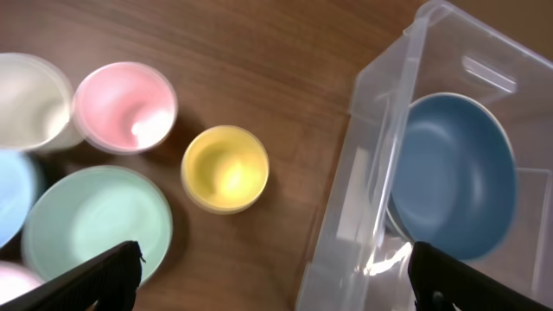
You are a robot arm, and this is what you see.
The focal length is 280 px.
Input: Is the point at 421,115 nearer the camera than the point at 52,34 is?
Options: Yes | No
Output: No
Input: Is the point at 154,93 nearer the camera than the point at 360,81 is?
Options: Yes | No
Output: Yes
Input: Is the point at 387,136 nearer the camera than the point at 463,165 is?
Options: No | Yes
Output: Yes
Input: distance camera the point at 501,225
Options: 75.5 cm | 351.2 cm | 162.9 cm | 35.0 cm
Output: 35.0 cm
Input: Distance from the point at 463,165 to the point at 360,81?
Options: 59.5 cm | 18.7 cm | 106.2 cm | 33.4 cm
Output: 18.7 cm
